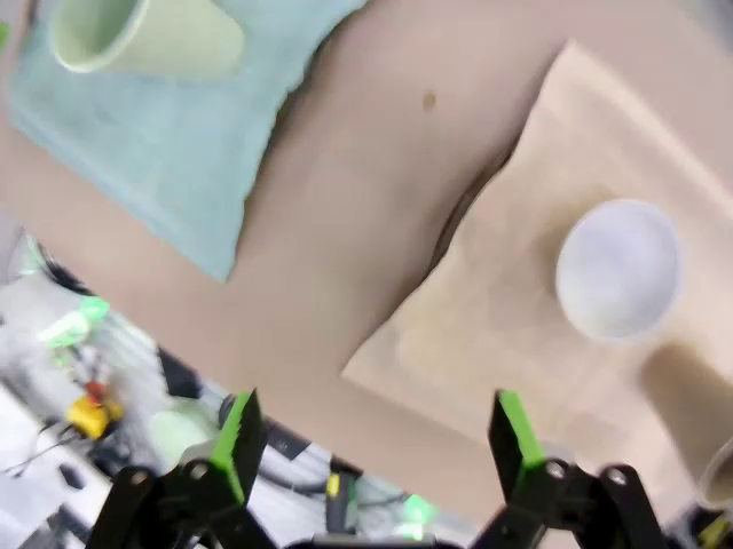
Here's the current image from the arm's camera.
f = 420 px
Need the camera-distance difference: the spot at pixel (336,118) minus the spot at pixel (528,482). Tell me briefly.
Answer: Looks like 9.5 inches.
Report the point-to-point distance between the spot at pixel (157,227) and the white bowl at (619,269). Tell me briefly.
Answer: About 17.0 inches.
Please report the distance between the lens and the white bowl at (619,269). Answer in a sentence.
Answer: Its depth is about 12.2 inches.
Can you see whether the spot at pixel (126,440) or the spot at pixel (560,372) is farther from the camera? Answer in a sentence.
Answer: I think the spot at pixel (126,440).
